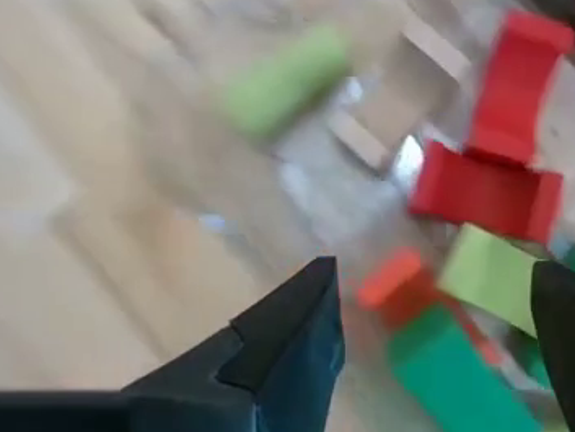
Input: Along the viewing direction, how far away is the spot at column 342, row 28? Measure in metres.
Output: About 0.249 metres.
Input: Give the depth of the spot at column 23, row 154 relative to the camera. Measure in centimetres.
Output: About 28.3 centimetres.
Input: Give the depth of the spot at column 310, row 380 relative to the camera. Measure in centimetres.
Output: About 8.3 centimetres.
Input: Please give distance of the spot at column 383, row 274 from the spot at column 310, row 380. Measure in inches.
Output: About 5.3 inches.
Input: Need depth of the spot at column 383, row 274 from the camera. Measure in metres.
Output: About 0.213 metres.
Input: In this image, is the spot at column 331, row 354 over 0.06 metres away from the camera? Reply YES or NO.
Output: YES.
